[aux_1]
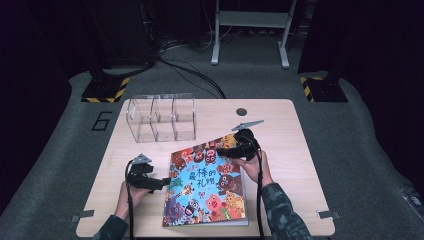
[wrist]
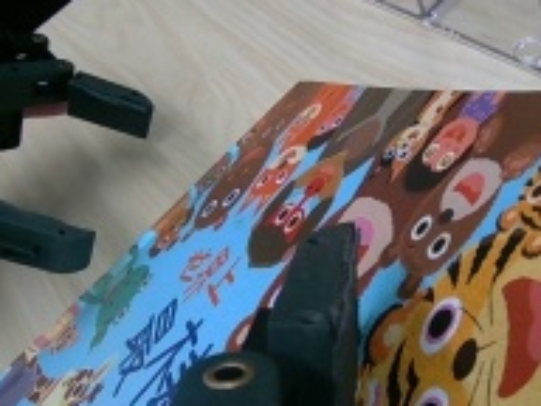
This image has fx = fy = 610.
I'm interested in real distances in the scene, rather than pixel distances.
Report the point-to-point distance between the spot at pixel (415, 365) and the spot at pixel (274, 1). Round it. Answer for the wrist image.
0.32 metres or so.

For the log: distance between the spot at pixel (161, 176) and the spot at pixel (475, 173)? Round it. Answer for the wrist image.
Straight line: 0.23 metres.

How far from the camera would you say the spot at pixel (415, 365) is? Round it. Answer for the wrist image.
Looks like 0.09 metres.

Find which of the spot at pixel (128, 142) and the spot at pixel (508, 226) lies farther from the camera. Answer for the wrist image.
Looks like the spot at pixel (128, 142).

